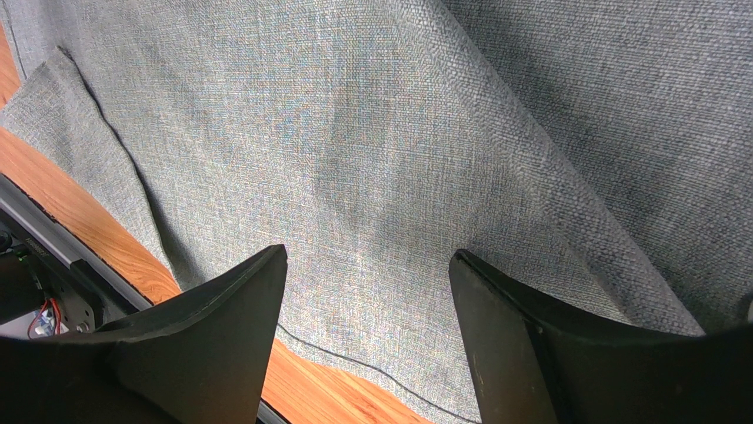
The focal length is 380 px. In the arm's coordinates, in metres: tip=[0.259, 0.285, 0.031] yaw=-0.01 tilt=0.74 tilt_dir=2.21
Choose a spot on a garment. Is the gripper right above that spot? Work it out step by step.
Garment: at (380, 133)
Spot straight below the gripper: (391, 238)
Offset right in the image ~ -0.005 m
Offset up in the image ~ 0.045 m
Image right, in the arm's axes = (cos(yaw), sin(yaw)) = (cos(-0.01), sin(-0.01)) = (1.000, -0.010)
Image up, in the arm's axes = (-sin(yaw), cos(yaw)) = (0.010, 1.000)
Move = offset right * image right + offset up * image up = -0.005 * (1.000, -0.010) + 0.045 * (0.010, 1.000) = (-0.005, 0.045) m
Target = tip + move = (0.259, 0.285) + (-0.005, 0.045) = (0.254, 0.330) m
Length of the move = sqrt((-0.005)**2 + 0.045**2) = 0.045 m
Lined up (within 0.02 m)? 0.045 >= 0.02, so no
